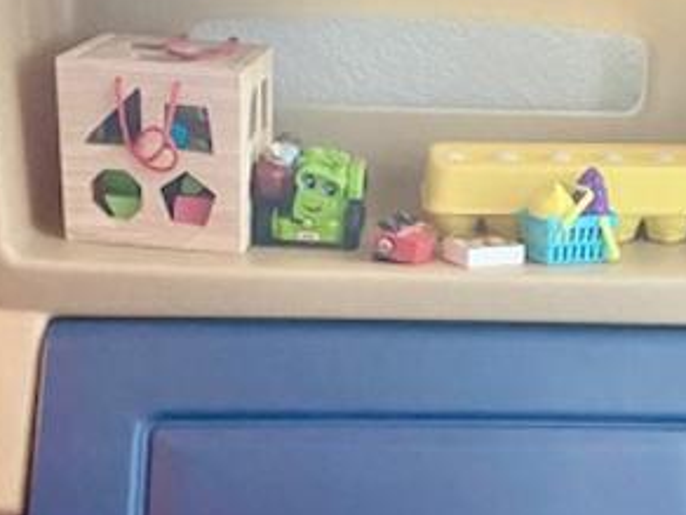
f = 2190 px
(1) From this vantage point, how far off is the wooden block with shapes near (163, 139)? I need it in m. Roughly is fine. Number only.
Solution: 1.6
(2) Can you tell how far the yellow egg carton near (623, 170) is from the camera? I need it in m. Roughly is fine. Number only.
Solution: 1.7
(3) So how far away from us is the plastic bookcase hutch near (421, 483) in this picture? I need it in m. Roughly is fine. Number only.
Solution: 1.5
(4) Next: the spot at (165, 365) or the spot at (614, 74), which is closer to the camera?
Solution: spot at (165, 365)
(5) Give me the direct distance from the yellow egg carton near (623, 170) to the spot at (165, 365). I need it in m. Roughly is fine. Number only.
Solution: 0.4
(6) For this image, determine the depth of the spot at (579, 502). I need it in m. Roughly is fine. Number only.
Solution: 1.5
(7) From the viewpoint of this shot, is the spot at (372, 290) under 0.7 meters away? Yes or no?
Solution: no
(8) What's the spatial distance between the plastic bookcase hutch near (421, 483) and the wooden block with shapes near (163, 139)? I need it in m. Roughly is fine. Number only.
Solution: 0.3
